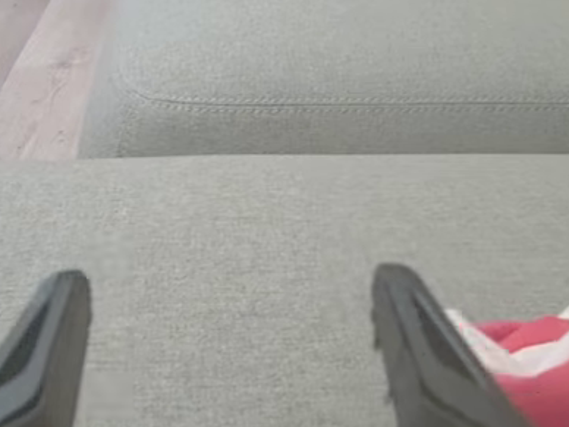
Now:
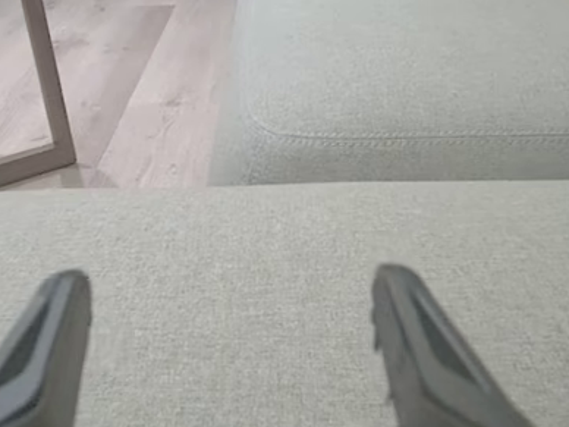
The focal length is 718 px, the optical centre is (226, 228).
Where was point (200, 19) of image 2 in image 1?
out of view
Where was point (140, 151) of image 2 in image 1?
[24, 117]
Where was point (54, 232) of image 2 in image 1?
out of view
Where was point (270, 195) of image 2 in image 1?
[123, 172]
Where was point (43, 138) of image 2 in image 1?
out of view
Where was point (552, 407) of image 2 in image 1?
out of view
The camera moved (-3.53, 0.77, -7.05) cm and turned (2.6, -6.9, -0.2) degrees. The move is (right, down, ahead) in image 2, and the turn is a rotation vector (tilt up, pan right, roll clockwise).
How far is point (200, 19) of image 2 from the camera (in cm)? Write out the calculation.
Match in image 1: out of view, so can't triangulate
Depth by eye ≈ 220.8 cm
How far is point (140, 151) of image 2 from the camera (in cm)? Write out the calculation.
Match in image 1: (24, 117)
Lens distortion: small
Corrected for the turn = (24, 117) rotated by (-2.6, 6.9, 0.2) degrees = (116, 152)
Parallax in x = 116 - 140 = -24 px
Pixels from centre = 116 - 226 = -110 px
Depth = (focal length · move right - pixels from centre · move ahead) / parallax = (718 · (-3.53) - (-110) · (-7.05)) / (-24) = (-2534.54 - 775.5) / (-24) = -3310.04 / (-24) = 137.9 cm
